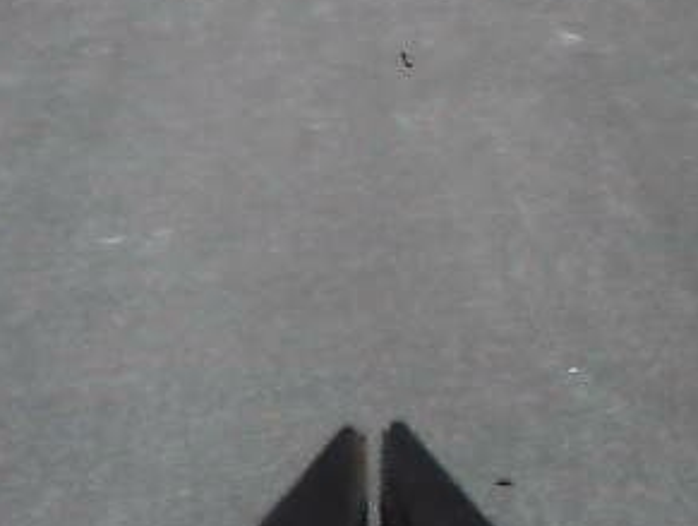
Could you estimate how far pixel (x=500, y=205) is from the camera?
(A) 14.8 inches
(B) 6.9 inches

A

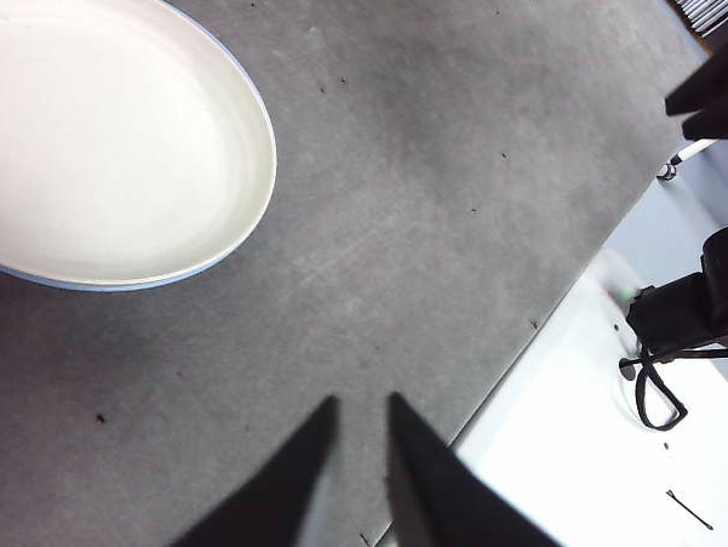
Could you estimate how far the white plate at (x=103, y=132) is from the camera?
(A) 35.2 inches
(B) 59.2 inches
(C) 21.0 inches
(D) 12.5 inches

D

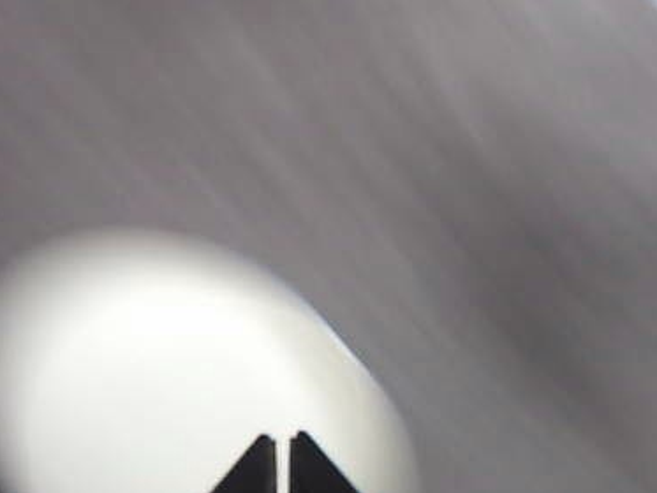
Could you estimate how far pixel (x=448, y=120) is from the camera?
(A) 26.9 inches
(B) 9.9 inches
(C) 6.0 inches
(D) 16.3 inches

A

